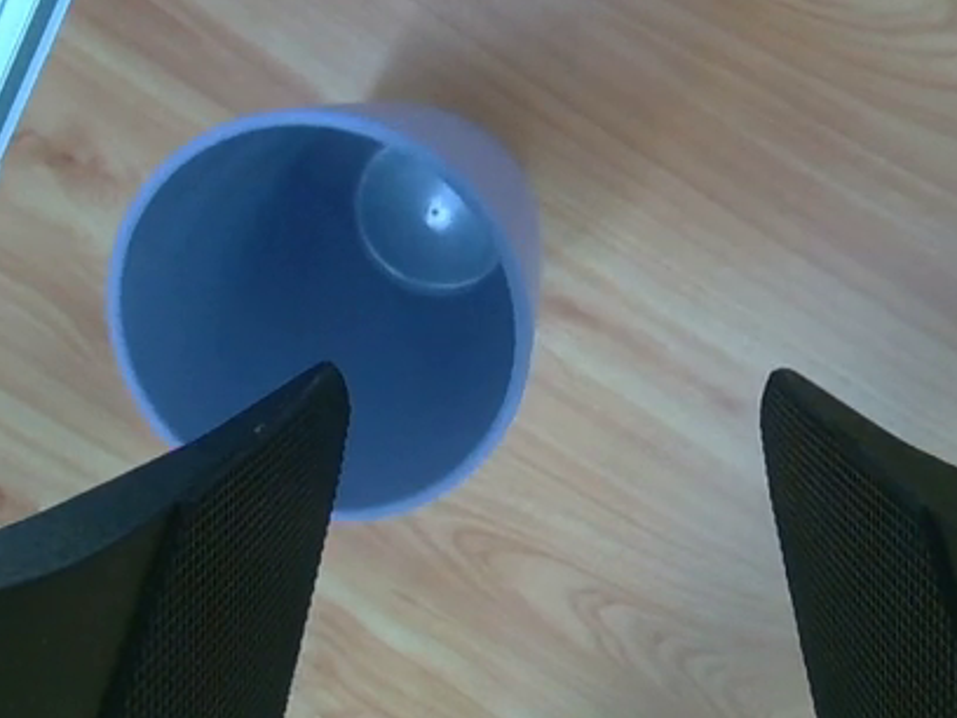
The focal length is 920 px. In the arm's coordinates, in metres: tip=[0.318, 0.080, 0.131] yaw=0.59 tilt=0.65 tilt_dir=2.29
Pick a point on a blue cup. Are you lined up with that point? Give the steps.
Blue cup: at (353, 235)
Where the gripper would land, going straight down: (594, 246)
Offset right in the image ≈ -0.070 m
Offset up in the image ≈ 0.002 m
Image right, in the arm's axes = (cos(yaw), sin(yaw)) = (cos(0.59), sin(0.59)) = (0.831, 0.556)
Image up, in the arm's axes = (-sin(yaw), cos(yaw)) = (-0.556, 0.831)
Move = offset right * image right + offset up * image up = -0.070 * (0.831, 0.556) + 0.002 * (-0.556, 0.831) = (-0.059, -0.037) m
New position = tip + move = (0.318, 0.080) + (-0.059, -0.037) = (0.259, 0.043) m
Distance to move = sqrt((-0.059)^2 + (-0.037)^2) = 0.070 m
Lined up (within 0.02 m)? 0.070 >= 0.02, so no
